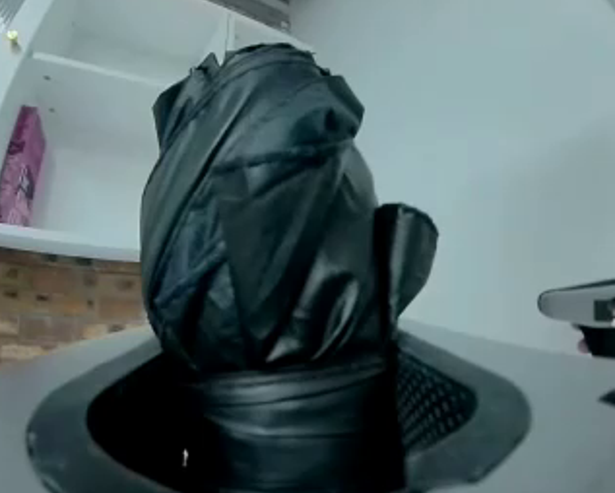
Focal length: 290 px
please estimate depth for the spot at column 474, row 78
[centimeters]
59.0 cm.

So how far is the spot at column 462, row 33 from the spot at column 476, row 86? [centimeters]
16.4 cm.

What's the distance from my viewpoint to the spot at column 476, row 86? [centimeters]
59.1 cm.

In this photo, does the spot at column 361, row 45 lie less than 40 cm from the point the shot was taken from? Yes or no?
No.

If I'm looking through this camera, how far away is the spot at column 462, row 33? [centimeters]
59.2 cm.

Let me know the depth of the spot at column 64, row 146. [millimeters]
552 mm.

